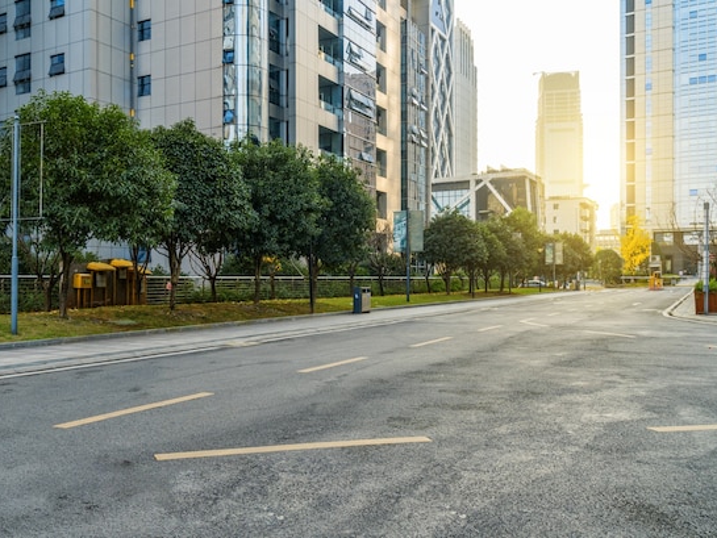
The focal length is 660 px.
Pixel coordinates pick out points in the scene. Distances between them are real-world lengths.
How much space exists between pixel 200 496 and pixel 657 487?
3269 millimetres

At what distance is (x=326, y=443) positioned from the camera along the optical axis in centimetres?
599

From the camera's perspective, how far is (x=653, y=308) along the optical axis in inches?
1317

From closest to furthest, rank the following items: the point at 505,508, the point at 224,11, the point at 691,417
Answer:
the point at 505,508, the point at 691,417, the point at 224,11

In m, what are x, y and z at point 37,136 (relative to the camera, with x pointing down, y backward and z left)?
(-3.85, -18.80, 9.30)

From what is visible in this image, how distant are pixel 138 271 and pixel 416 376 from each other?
21.5m

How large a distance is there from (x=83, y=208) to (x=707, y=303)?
23.9 metres

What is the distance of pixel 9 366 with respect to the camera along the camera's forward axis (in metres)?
11.7

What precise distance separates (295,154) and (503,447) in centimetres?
2356

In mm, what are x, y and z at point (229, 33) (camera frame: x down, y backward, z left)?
(-17091, -47436, 9361)

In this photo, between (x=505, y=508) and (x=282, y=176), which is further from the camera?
(x=282, y=176)

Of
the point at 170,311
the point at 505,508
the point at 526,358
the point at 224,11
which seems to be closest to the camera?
the point at 505,508

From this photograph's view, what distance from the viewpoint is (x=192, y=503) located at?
4395 mm

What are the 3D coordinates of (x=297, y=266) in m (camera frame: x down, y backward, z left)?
(-0.19, -46.56, 4.31)

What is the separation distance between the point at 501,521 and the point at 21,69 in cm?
5793

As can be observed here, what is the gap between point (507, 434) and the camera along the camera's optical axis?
638cm

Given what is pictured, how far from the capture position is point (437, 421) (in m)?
6.95

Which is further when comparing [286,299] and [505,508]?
[286,299]

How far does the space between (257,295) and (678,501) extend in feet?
82.6

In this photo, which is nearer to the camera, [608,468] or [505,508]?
[505,508]

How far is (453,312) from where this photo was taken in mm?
30981

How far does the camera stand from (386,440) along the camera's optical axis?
6.14 metres

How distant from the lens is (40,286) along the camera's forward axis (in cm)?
2453
